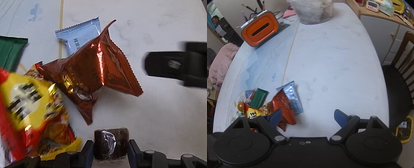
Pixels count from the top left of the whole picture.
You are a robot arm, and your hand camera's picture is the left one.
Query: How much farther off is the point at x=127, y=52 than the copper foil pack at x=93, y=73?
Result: 9.2cm
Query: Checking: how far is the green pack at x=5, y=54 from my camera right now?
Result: 19.6cm
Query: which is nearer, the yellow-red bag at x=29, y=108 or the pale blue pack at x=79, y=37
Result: the yellow-red bag
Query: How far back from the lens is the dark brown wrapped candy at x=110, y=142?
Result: 13.8cm
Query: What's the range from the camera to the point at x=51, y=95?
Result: 15.0cm
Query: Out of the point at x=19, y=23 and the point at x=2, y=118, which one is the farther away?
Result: the point at x=19, y=23
